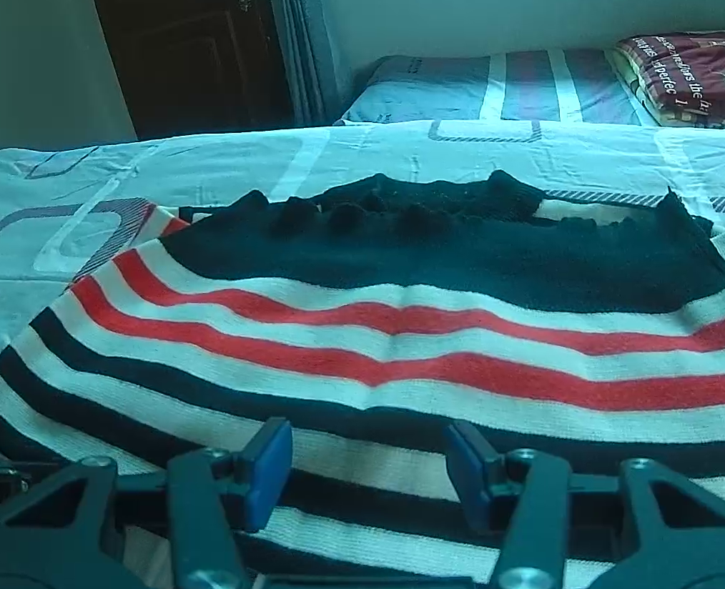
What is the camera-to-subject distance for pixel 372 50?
1801mm

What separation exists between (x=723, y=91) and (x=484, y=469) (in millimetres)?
1280

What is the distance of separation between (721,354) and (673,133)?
31.0cm

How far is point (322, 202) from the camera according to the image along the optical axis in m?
0.399

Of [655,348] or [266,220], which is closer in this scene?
[655,348]

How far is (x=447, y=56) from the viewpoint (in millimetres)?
1740

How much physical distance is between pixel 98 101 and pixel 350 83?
46.43 inches

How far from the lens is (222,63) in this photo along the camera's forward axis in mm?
1984

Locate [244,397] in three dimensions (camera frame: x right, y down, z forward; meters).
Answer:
(-0.054, 0.047, 0.236)

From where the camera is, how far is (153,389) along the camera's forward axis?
0.809 feet

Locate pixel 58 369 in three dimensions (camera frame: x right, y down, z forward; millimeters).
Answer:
(-174, 42, 268)

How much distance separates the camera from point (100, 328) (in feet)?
0.978

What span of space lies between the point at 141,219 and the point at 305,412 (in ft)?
1.037

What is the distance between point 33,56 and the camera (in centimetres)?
169.3

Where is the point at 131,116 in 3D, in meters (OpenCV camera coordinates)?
(-1.089, -0.844, 2.249)

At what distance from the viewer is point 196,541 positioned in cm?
6.6

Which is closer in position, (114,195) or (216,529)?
(216,529)

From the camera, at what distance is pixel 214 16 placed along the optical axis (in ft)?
6.101

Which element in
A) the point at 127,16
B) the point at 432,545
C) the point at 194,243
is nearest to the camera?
the point at 432,545

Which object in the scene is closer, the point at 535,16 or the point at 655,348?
the point at 655,348

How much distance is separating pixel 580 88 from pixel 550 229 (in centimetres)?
124.9

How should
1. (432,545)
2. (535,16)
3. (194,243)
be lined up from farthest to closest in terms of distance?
(535,16) → (194,243) → (432,545)

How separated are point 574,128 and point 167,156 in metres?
0.434
